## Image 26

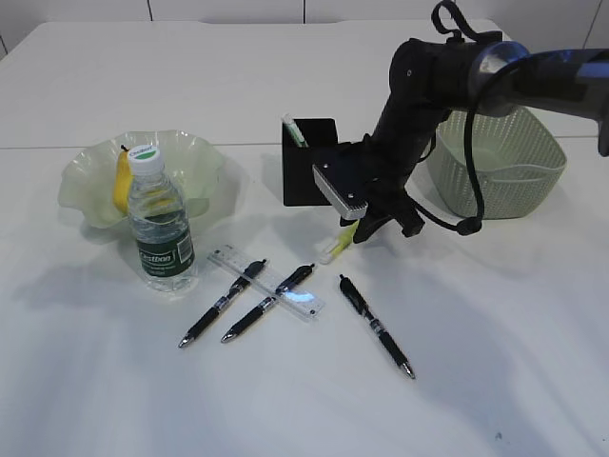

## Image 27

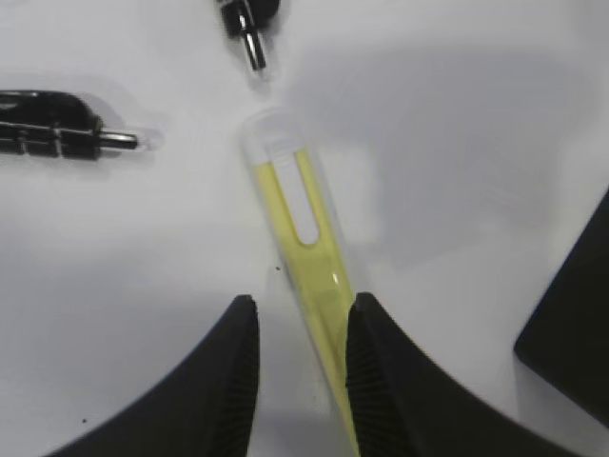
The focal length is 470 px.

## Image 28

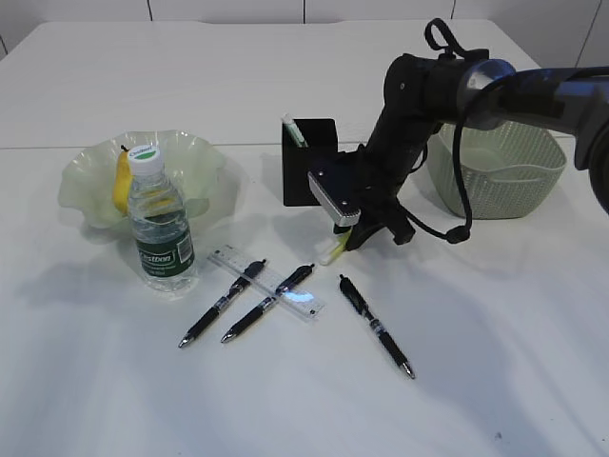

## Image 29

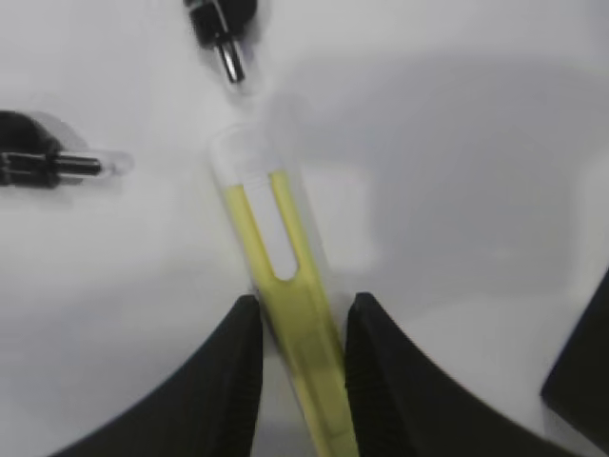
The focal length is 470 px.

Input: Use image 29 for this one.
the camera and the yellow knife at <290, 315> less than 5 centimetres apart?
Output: No
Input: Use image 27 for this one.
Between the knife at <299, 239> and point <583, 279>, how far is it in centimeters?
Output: About 9.4 centimetres
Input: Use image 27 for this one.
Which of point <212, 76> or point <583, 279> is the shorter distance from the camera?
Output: Point <212, 76>
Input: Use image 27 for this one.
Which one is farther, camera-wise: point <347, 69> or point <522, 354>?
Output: Point <522, 354>
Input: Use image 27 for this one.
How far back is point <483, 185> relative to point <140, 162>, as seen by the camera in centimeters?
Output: About 2.3 centimetres
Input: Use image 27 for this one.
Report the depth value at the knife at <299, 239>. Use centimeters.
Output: About 13.0 centimetres
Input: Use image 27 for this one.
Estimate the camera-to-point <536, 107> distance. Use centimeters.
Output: About 14.8 centimetres
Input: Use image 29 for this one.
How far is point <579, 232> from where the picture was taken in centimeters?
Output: About 13.8 centimetres
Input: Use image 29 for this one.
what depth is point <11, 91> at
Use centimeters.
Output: About 10.3 centimetres
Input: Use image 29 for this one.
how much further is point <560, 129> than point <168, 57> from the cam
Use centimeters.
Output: About 2.3 centimetres
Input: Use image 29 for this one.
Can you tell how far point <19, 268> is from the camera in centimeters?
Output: About 11.0 centimetres
